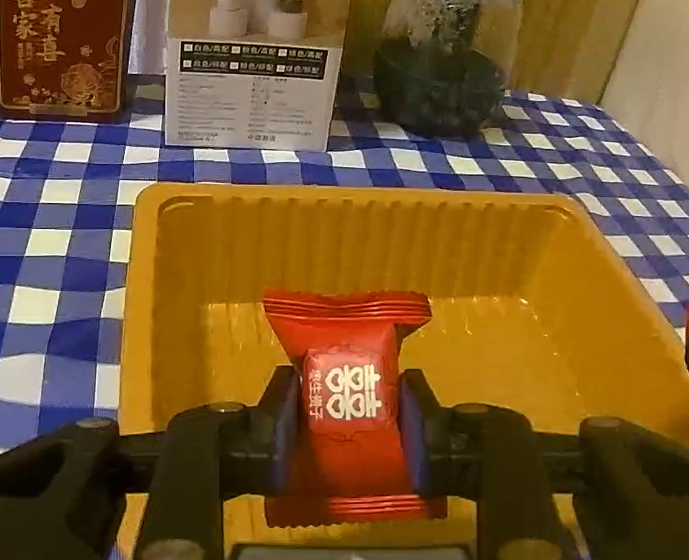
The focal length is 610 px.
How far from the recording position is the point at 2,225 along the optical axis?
355 millimetres

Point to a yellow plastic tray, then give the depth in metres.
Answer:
[222,305], 0.351 metres

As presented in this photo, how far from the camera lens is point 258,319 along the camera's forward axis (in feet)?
1.146

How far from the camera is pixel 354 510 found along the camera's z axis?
0.455 ft

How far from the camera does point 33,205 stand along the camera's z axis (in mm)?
378

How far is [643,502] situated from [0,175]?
0.448m

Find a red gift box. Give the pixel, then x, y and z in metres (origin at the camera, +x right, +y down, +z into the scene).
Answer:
[63, 24], at (-0.220, -0.194, 0.405)

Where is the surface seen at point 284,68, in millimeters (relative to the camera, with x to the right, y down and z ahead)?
(-46, -161, 442)

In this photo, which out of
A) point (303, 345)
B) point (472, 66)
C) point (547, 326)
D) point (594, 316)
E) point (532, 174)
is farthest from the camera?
point (532, 174)

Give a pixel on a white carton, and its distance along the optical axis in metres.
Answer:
(258,32), 0.417 metres

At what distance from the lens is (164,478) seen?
0.258 ft

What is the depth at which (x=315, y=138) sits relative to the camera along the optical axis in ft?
1.608

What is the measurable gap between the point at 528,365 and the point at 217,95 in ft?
0.989

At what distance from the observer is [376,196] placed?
347 mm

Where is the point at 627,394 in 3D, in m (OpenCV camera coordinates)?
(0.158, 0.066, 0.311)

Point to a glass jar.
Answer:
(446, 40)

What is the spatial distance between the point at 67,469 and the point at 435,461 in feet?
0.192

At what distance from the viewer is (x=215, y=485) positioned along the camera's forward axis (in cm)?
7.9

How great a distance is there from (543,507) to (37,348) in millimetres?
292

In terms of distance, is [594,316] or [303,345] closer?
[303,345]

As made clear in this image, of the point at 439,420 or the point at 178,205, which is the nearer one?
the point at 439,420
